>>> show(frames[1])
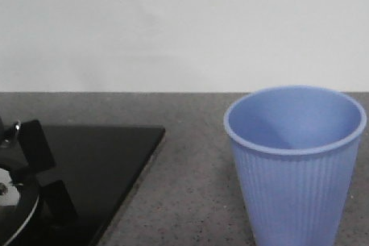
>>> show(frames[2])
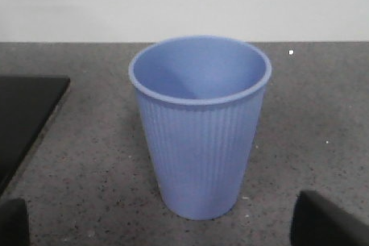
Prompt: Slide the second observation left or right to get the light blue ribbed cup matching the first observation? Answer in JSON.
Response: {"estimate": "right"}

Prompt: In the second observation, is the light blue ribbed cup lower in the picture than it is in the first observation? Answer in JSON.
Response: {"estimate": "no"}

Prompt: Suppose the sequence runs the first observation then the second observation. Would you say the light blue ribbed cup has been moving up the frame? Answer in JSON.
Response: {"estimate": "yes"}

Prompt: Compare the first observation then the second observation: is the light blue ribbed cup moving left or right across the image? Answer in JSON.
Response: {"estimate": "left"}

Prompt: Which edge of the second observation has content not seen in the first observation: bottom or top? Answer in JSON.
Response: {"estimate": "bottom"}

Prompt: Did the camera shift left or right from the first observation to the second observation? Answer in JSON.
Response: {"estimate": "right"}

